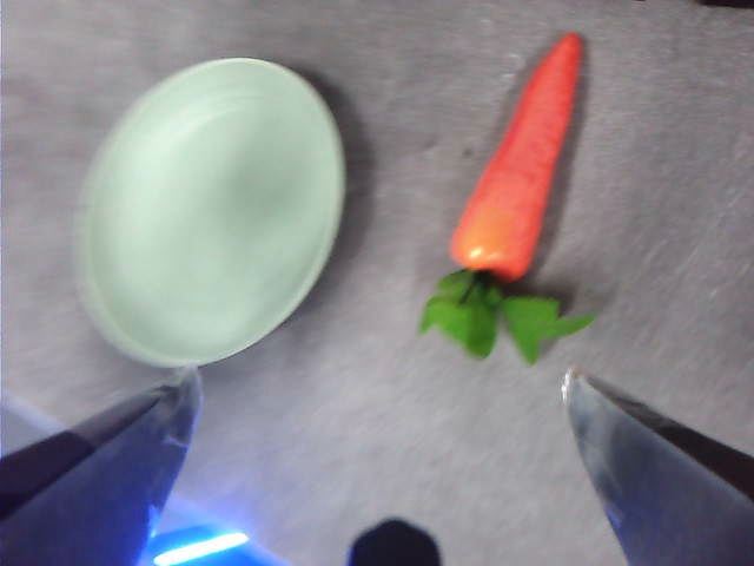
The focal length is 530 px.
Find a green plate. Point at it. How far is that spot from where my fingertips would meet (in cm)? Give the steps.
Where the fingertips would meet: at (386, 383), depth ≈ 13.4 cm
Green plate: at (213, 191), depth ≈ 37.4 cm
Forward = object depth - fingertip depth = 37.4 - 13.4 = 24.0 cm
Right of the fingertips ≈ -12.1 cm
Down from the fingertips ≈ -8.9 cm
Straight-line distance = sqrt(forward^2 + right^2 + down^2) = sqrt(24.0^2 + (-12.1)^2 + (-8.9)^2) = 28.3 cm
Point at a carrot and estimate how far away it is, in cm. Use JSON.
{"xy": [496, 236], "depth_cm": 25.9}
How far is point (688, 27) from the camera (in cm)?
28.0
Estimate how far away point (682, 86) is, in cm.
27.6
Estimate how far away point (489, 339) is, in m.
0.263
